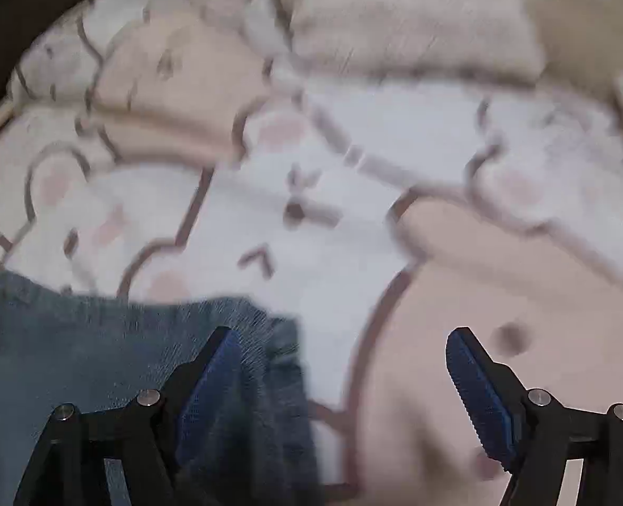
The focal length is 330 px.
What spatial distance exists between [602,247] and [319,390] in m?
0.30

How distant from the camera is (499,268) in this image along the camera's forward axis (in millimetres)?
222

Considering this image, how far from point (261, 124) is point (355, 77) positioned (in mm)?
155

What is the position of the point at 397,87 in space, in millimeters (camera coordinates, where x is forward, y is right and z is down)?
(367, 106, -213)

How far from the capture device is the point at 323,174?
28.1 cm

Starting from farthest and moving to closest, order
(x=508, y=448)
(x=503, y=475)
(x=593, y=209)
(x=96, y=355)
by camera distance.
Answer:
(x=593, y=209) > (x=96, y=355) > (x=503, y=475) > (x=508, y=448)

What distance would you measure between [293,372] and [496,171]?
0.875 ft

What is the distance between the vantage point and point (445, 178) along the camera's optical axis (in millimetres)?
275

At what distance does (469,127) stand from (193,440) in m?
0.38

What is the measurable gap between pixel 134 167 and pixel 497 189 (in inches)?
14.33

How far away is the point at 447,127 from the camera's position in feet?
1.05

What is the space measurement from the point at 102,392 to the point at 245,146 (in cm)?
25.0

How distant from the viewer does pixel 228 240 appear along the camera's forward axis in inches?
9.82

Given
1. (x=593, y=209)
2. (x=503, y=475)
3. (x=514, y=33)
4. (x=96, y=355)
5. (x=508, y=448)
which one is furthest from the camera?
(x=514, y=33)

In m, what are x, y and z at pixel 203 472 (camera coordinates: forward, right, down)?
(0.147, -0.065, 0.124)

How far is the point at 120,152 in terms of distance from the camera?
307mm

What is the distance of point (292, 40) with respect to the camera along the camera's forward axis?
37.7 centimetres

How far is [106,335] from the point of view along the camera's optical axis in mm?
203

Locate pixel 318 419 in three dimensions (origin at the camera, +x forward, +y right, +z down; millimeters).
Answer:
(175, 2, 99)

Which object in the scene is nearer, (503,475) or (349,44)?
(503,475)

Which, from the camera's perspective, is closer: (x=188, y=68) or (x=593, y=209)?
(x=593, y=209)

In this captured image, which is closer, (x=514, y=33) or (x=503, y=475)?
(x=503, y=475)

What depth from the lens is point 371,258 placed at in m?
0.23
